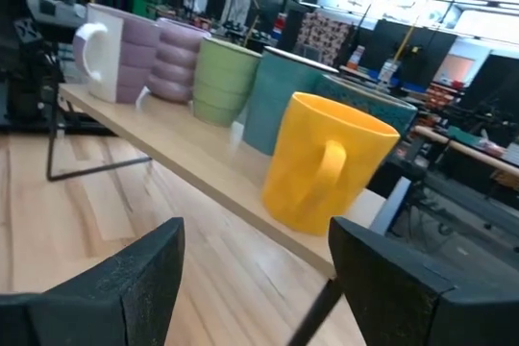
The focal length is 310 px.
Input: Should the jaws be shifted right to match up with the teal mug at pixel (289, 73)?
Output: yes
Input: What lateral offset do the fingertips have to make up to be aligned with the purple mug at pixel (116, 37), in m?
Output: left: 0.14 metres
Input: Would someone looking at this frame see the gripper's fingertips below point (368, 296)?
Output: no
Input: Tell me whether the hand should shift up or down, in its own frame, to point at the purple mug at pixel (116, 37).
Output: up
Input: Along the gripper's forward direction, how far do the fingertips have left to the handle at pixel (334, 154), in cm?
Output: 10 centimetres
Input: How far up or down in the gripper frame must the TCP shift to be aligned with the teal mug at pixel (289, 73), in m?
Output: up: 0.04 metres
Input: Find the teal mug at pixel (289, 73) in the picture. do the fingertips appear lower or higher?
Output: lower
